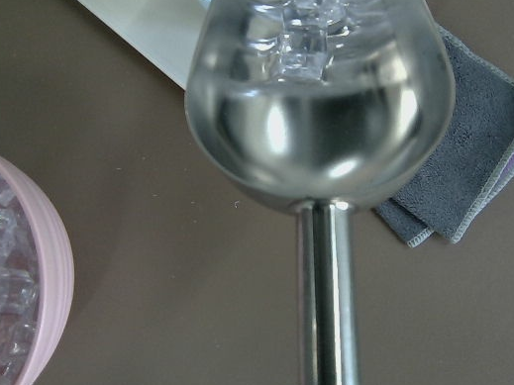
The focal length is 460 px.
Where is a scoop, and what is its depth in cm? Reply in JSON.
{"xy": [322, 145], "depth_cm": 11.8}
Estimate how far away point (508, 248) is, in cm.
32.3
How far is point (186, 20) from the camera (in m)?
0.357
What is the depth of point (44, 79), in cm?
36.3
